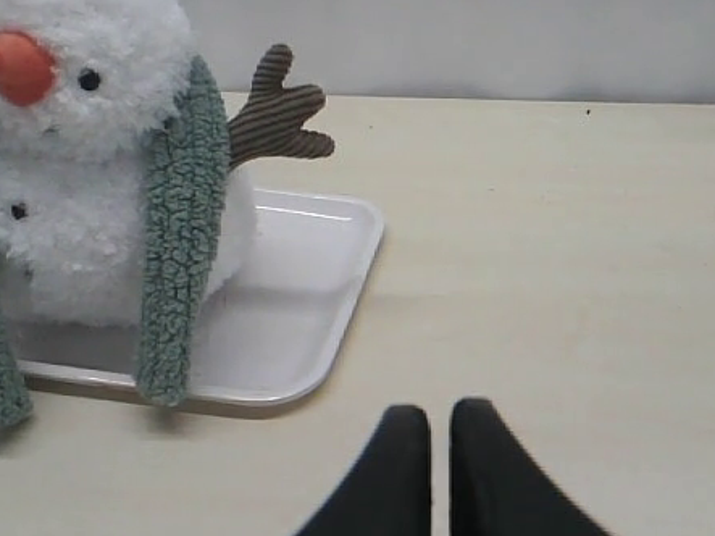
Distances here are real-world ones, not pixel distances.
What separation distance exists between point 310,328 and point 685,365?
0.646ft

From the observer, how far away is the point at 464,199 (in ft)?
1.790

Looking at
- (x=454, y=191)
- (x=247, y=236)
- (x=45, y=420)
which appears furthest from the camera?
(x=454, y=191)

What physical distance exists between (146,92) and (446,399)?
0.641 feet

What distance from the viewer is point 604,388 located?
0.390 metres

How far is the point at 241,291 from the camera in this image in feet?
1.499

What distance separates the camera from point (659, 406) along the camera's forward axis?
1.243ft

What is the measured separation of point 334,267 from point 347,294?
0.032 meters

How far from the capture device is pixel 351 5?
664mm

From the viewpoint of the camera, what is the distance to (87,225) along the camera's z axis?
0.372 meters

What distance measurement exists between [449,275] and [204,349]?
0.488 ft

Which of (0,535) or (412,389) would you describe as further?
(412,389)

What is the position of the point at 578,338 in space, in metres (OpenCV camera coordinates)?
(0.119, 0.038, 0.421)

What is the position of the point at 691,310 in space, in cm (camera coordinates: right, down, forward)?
(18.9, 2.4, 44.1)

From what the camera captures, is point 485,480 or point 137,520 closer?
point 485,480

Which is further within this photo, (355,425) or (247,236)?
(247,236)

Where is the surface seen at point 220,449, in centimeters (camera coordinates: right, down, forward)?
(-6.1, 8.1, 35.9)

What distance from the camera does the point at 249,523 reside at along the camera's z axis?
1.071 ft

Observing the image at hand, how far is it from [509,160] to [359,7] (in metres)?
0.190

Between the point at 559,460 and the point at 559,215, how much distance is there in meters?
0.219

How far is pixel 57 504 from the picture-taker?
33.6 centimetres

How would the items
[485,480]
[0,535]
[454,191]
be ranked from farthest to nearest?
1. [454,191]
2. [0,535]
3. [485,480]

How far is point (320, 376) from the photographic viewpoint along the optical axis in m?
0.390
